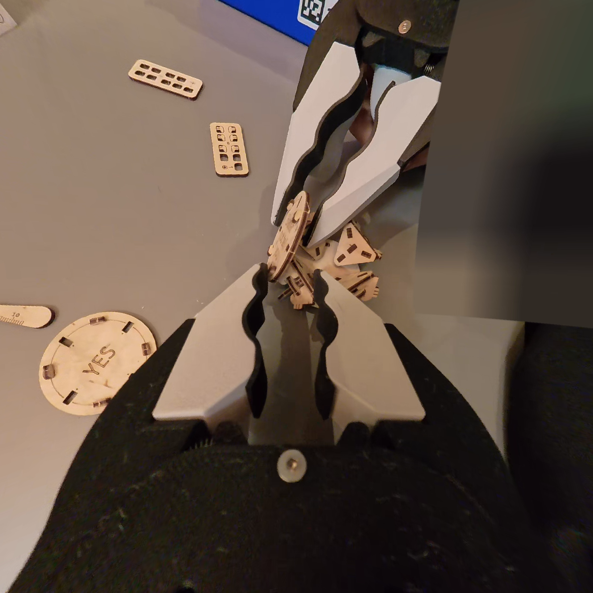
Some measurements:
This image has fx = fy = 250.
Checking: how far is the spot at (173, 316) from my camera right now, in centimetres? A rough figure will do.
That's 15 centimetres.

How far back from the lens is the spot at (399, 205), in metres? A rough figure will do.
0.22 metres from the camera.

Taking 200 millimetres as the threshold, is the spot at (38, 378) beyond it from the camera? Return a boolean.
false

